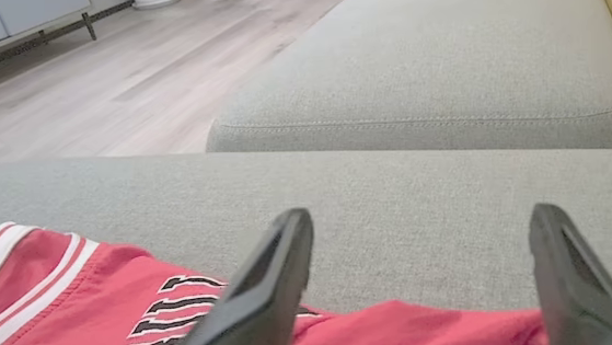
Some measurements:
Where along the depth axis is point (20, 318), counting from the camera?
Approximately 0.306 m.
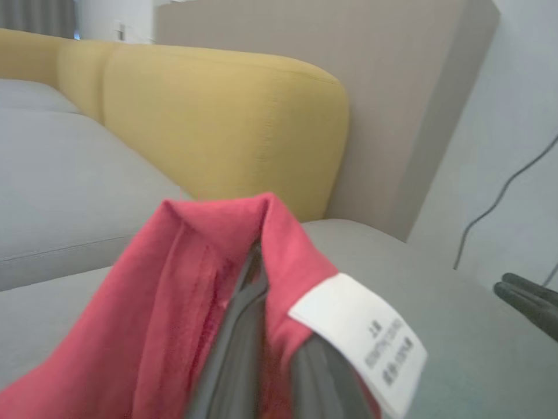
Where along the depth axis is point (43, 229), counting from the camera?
Approximately 0.437 m.
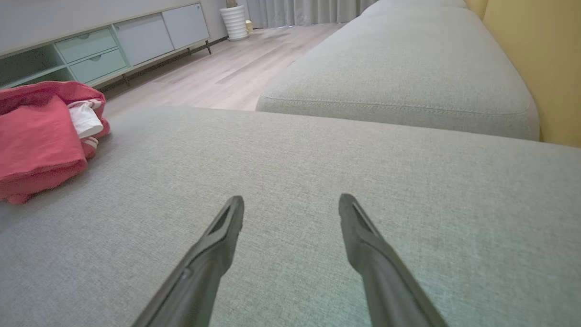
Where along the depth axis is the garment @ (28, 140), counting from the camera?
Approximately 0.263 m.
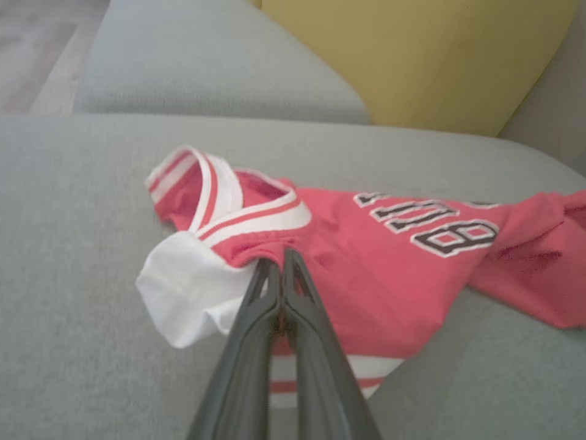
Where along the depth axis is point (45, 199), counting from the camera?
Approximately 0.201 m.
